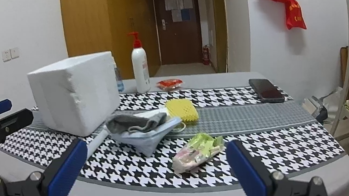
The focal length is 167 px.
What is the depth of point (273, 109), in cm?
34.1
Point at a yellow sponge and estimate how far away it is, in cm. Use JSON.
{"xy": [182, 110], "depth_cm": 37.0}
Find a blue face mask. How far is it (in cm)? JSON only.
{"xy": [148, 138], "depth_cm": 26.0}
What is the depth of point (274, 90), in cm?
40.5
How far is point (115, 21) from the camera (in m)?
1.588
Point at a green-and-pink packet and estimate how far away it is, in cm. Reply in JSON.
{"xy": [197, 152], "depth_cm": 22.6}
